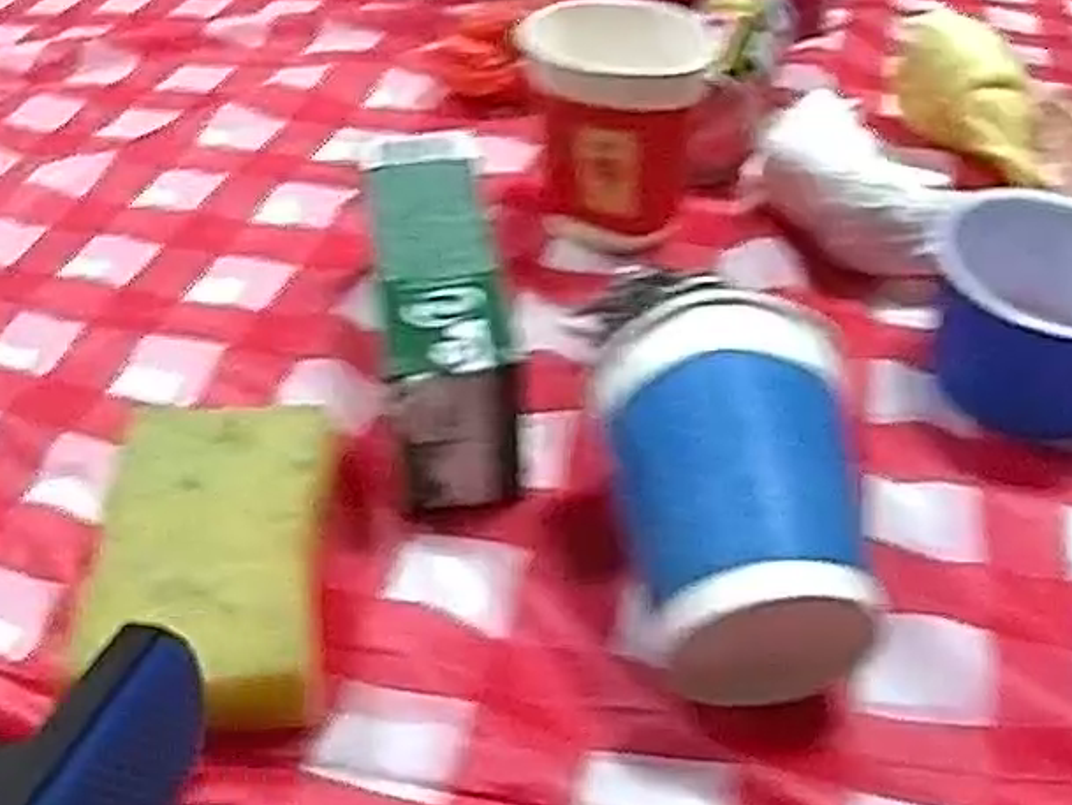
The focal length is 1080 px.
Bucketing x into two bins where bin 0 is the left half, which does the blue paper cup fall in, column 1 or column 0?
column 1
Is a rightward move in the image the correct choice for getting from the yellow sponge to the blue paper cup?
yes
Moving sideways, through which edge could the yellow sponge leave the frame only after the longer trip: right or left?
right
